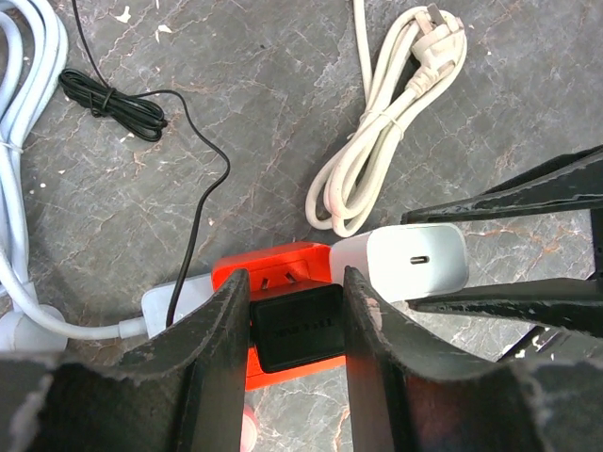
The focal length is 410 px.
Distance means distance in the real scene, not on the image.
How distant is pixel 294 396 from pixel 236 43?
0.24 m

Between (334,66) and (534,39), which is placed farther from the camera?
(534,39)

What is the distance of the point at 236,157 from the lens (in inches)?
10.67

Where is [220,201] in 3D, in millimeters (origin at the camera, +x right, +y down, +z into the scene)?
(-54, -16, 269)

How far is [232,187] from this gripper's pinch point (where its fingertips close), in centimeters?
13.7

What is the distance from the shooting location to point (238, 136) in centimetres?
27.1

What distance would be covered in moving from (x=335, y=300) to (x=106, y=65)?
0.22m

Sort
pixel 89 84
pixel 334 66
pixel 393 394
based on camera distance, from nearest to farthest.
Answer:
pixel 393 394 → pixel 89 84 → pixel 334 66

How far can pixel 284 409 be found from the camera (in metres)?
0.28

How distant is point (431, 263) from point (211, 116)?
180 mm

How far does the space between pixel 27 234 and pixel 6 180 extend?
0.03 metres

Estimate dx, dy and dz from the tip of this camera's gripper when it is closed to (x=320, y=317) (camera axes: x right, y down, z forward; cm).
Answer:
(0.8, 1.3, -0.7)

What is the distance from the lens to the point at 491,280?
30.7 cm

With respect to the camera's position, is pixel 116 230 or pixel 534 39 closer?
pixel 116 230

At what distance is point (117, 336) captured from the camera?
0.24 m

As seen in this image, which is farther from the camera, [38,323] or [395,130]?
[395,130]

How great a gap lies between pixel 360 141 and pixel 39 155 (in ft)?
0.65

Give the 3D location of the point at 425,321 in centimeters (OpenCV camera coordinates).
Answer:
(9.1, 7.0, 29.7)

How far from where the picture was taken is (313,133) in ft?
0.92

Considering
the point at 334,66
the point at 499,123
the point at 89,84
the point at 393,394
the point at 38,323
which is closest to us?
the point at 393,394

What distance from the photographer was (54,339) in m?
0.23

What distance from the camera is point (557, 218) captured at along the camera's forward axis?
0.32m

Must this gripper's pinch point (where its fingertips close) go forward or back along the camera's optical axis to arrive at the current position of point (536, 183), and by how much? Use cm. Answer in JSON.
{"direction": "back", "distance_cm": 2.1}

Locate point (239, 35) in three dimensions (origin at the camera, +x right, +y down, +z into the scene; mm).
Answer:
(-41, -127, 271)

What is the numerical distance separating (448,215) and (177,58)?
0.677 ft

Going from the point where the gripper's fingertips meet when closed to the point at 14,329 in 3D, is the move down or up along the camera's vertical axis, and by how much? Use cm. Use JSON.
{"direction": "down", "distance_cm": 3.6}

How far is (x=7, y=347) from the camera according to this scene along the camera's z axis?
0.21 m
